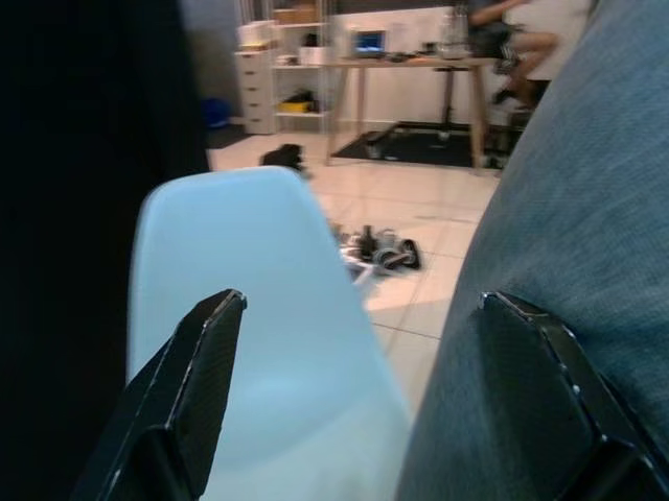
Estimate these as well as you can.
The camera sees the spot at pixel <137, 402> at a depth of 6.8 cm.
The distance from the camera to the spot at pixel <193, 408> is 7.2 cm.
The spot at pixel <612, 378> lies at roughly 8.2 cm from the camera.
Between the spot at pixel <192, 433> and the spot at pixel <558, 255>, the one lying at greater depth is the spot at pixel <558, 255>.
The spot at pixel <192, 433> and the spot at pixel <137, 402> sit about 1.1 cm from each other.
